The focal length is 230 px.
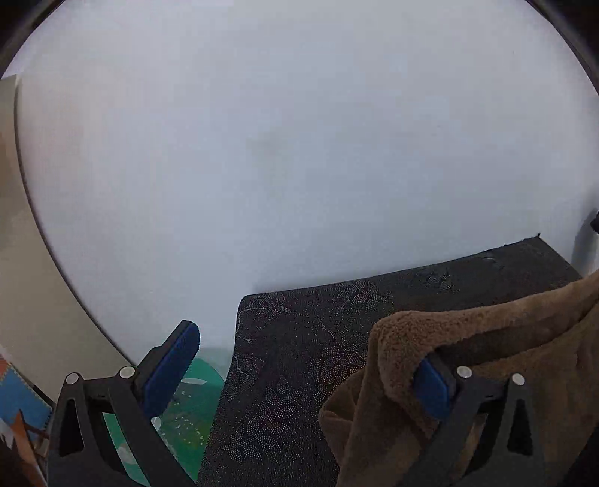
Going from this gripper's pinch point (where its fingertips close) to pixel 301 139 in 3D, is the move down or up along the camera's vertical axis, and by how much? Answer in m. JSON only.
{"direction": "up", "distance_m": 0.214}

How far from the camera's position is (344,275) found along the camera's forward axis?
1.467ft

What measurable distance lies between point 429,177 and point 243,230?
351mm

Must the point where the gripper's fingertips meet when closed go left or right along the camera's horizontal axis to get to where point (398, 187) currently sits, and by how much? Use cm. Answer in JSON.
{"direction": "right", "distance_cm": 17.7}

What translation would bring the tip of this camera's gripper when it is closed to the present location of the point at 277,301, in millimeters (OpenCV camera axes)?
(-33, 48, 284)

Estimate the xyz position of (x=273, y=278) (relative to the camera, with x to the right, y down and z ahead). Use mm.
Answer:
(-44, 47, 460)

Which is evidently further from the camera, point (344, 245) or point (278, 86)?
point (344, 245)

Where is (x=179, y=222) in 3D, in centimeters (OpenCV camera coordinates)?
(-22.4, -6.4, 40.6)

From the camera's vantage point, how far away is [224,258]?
0.443 meters

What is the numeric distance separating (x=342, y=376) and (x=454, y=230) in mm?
356

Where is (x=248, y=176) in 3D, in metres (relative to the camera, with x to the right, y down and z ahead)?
(-0.077, -0.129, 0.361)

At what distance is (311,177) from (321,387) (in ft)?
1.018

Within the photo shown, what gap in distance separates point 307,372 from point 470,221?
427 millimetres

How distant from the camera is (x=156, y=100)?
0.934ft

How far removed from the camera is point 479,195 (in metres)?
0.352

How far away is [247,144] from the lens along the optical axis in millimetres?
333

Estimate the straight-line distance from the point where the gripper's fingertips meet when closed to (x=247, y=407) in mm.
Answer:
215

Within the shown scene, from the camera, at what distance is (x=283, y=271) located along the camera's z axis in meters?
0.450

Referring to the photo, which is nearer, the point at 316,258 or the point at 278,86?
the point at 278,86

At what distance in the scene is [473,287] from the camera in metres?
0.319

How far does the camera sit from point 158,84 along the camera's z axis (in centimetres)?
26.9

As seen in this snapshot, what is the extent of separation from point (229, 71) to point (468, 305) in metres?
0.534

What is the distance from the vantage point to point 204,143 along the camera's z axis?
331mm

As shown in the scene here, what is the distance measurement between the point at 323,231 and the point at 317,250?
39 millimetres
